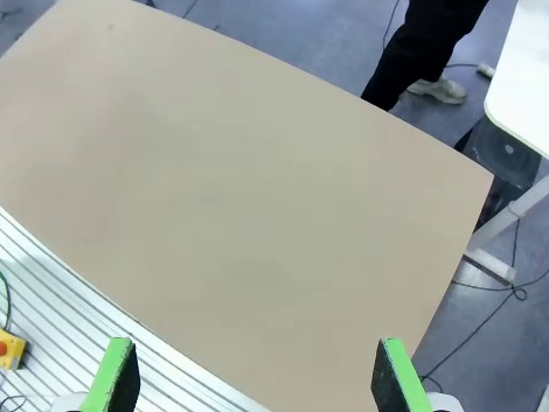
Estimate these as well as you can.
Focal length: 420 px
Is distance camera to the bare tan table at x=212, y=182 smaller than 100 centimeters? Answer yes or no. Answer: Yes.
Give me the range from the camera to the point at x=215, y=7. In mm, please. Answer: 2176 millimeters.
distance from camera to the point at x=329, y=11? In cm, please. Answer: 215.3 centimeters.
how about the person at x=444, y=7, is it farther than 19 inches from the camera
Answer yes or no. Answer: Yes.
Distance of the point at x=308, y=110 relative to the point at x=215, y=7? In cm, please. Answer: 167.0 centimeters.
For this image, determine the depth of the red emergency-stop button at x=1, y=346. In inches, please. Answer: 28.1 inches.
